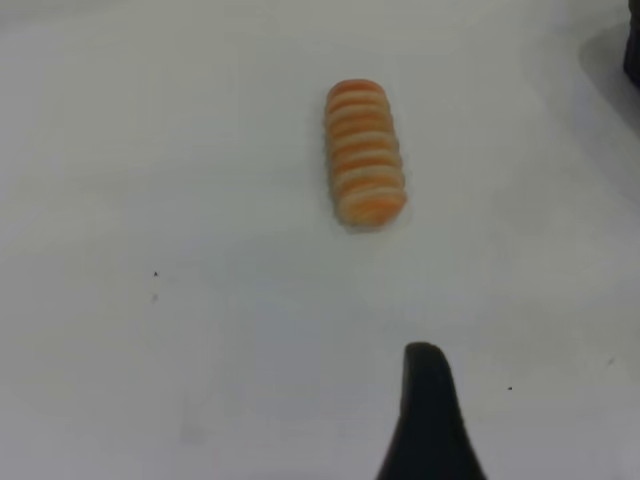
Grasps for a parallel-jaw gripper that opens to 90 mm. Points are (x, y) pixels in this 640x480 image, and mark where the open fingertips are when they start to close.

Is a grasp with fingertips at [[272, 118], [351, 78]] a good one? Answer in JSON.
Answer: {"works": false, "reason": "slips"}

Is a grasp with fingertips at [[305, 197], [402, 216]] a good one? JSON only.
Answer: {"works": false, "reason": "off_balance"}

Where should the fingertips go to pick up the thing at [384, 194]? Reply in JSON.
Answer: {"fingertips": [[317, 160], [406, 155]]}

